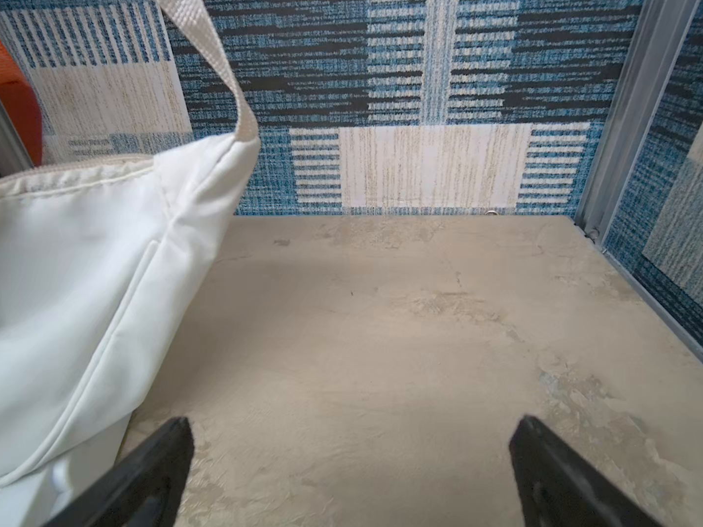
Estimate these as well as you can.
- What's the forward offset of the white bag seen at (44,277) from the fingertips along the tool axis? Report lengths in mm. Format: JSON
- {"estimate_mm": 62}
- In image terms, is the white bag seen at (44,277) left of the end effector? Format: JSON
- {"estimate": true}
